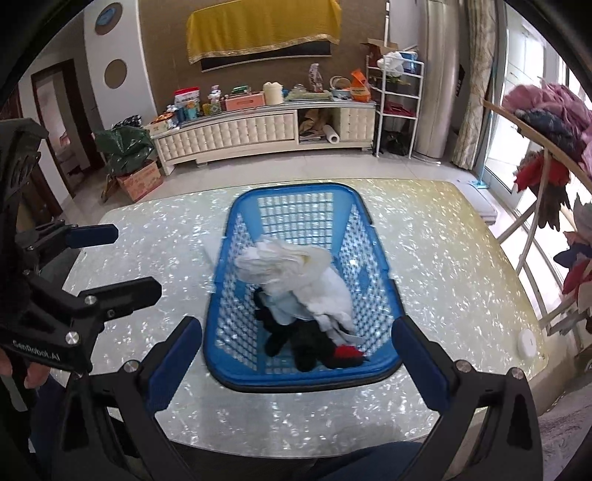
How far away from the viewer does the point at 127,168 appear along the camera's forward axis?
4.117ft

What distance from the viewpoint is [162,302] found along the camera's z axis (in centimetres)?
35.3

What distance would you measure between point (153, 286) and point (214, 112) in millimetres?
1602

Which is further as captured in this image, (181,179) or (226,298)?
(181,179)

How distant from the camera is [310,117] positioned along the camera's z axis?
1.55 m

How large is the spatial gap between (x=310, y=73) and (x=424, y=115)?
3.005ft

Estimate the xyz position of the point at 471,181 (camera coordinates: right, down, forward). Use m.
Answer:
(1.417, -0.587, 1.372)

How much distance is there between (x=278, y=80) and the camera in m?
1.38

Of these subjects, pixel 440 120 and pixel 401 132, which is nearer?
pixel 440 120

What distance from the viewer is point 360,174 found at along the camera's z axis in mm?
1385

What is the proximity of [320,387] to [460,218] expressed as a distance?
0.52m

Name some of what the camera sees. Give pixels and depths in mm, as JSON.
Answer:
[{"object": "black garment", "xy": [303, 344], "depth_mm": 222}, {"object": "pearl-patterned bench", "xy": [444, 266], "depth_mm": 362}, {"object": "crumpled white cloth", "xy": [300, 281], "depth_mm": 257}, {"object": "blue basket", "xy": [237, 289], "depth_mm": 251}]

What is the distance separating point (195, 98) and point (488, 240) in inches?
73.31

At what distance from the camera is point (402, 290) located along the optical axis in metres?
0.34

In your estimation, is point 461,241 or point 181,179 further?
point 181,179

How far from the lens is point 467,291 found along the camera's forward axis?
12.69 inches

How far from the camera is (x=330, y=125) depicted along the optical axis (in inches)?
64.27

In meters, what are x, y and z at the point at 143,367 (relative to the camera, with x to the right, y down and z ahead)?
(-0.055, 0.041, 0.060)
